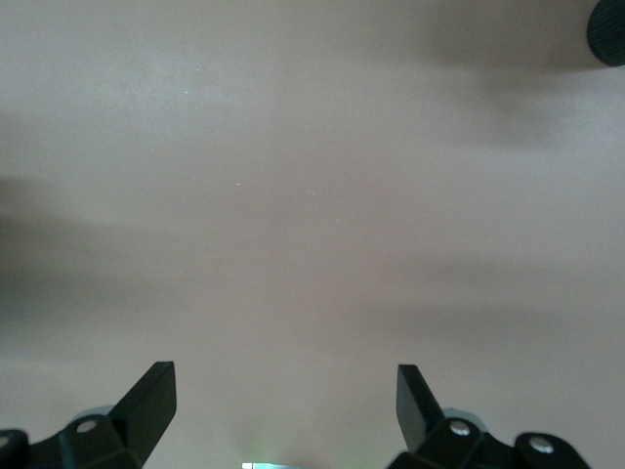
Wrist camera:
**Tell me if pixel column 104, row 68 is farther away than pixel column 99, row 372.
1) No
2) Yes**
1

**Give the 3D distance separating pixel column 572, row 319 and pixel column 592, row 328.
1) 3.5 centimetres
2) 0.9 centimetres
3) 7.2 centimetres
4) 1.7 centimetres**
1

**Pixel column 162, row 137 is how far from the camera?
1) 31.5 centimetres
2) 53.7 centimetres
3) 155.2 centimetres
4) 91.3 centimetres**
2

**Please estimate how far pixel column 162, row 137 lies from pixel column 99, row 372.
1) 74.7 centimetres
2) 39.9 centimetres**
2

**I want to know how far pixel column 592, row 328 is from the camera.
1) 15.3 centimetres
2) 29.7 centimetres
3) 57.6 centimetres**
3

**Give me the depth of pixel column 82, row 170.
1) 119.6 centimetres
2) 55.0 centimetres
3) 25.3 centimetres**
2

